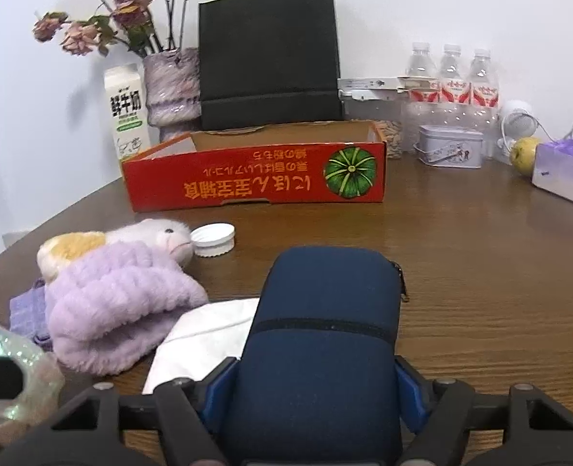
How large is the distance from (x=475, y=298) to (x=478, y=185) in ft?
0.986

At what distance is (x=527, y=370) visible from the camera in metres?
0.155

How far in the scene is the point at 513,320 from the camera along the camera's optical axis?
0.196 m

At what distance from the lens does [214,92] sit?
625mm

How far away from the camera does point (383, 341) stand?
0.127m

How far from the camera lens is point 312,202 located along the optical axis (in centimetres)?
41.9

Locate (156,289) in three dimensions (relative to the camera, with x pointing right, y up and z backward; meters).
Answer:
(-0.073, -0.029, -0.189)

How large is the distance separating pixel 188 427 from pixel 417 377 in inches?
2.88

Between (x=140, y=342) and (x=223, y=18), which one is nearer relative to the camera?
(x=140, y=342)

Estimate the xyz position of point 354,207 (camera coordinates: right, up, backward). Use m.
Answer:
(0.075, 0.029, -0.397)

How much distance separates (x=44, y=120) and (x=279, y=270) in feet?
3.406

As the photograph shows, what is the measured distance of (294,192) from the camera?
415mm

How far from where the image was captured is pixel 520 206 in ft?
1.255

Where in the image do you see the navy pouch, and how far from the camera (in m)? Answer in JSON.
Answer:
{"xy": [323, 345], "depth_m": 0.124}

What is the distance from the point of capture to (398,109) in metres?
0.577

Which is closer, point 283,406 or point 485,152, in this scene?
point 283,406

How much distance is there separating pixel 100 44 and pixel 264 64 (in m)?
0.325

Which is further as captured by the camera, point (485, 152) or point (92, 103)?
point (92, 103)

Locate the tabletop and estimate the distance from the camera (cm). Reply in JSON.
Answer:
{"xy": [506, 297], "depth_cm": 21.9}
